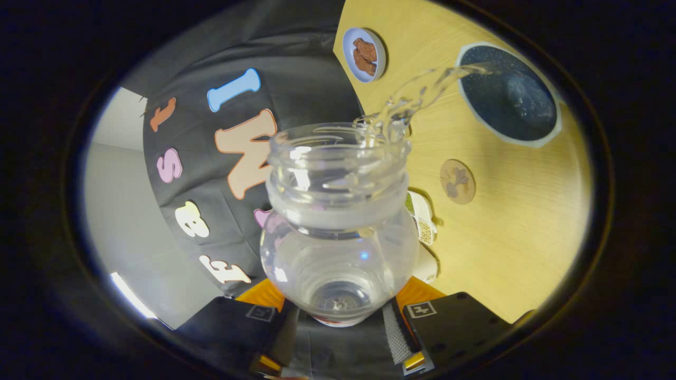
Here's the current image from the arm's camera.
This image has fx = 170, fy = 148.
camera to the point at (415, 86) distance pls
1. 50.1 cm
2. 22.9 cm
2.
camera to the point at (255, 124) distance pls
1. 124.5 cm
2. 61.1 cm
2.
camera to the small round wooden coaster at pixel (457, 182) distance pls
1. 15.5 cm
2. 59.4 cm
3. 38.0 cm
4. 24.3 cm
4.
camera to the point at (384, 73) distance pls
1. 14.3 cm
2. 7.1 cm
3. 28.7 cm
3.
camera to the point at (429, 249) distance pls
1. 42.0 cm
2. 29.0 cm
1.
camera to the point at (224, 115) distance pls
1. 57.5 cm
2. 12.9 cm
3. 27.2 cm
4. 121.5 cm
1.
